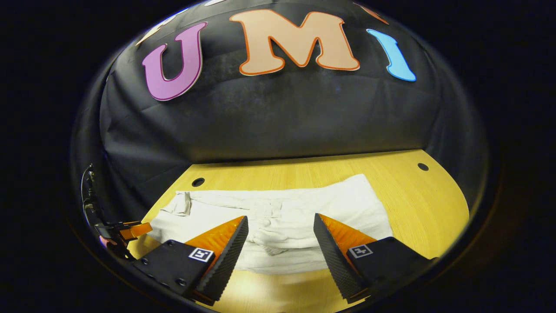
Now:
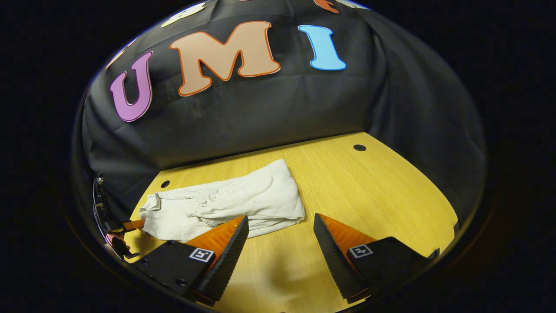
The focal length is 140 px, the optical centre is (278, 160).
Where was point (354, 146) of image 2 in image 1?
[418, 164]
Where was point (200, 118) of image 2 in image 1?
[262, 106]
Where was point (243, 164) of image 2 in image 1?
[307, 171]
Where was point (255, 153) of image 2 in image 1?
[318, 160]
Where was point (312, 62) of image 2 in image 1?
[388, 68]
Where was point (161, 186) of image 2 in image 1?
[193, 183]
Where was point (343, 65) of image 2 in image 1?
[413, 77]
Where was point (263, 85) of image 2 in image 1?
[345, 81]
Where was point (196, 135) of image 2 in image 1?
[251, 128]
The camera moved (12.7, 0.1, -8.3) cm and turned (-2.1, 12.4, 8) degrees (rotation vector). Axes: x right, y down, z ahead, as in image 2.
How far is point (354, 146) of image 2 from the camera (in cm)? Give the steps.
Match in image 1: (418, 164)
Lens distortion: too large to triangulate
Depth ~ 51.9 cm
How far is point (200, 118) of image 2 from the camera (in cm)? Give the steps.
Match in image 1: (262, 106)
Lens distortion: too large to triangulate
Depth ~ 40.4 cm
